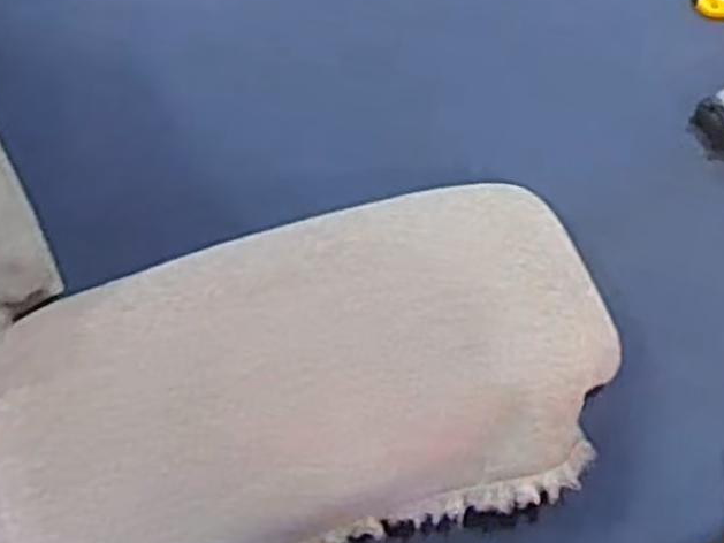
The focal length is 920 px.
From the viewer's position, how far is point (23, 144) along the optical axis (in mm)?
857

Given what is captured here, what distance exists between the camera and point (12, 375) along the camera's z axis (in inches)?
25.64

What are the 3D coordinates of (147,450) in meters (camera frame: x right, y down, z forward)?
(-0.139, 0.118, 0.639)

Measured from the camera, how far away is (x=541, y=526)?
28.78 inches

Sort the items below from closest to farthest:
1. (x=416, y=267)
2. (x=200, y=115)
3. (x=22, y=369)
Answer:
(x=22, y=369)
(x=416, y=267)
(x=200, y=115)

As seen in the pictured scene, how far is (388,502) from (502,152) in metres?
0.338

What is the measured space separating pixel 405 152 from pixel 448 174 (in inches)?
1.74

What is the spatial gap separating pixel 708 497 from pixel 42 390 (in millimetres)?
510

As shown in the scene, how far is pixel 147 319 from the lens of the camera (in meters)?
0.676

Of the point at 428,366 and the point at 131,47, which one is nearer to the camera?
the point at 428,366

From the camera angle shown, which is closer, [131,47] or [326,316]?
[326,316]

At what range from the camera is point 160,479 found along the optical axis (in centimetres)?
63.6

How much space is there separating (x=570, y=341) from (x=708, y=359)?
5.38 inches

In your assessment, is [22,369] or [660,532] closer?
[22,369]

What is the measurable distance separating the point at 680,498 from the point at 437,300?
260mm

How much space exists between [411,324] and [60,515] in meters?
0.266

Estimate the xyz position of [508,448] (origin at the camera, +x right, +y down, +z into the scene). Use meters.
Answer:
(0.110, 0.132, 0.682)

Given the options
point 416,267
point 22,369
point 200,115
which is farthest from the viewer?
point 200,115

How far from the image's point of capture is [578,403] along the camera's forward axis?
708 millimetres

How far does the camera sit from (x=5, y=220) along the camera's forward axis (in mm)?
791

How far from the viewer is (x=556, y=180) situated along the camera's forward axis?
826 millimetres

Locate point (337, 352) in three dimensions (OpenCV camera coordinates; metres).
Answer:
(-0.016, 0.060, 0.687)

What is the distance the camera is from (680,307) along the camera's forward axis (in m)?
0.763
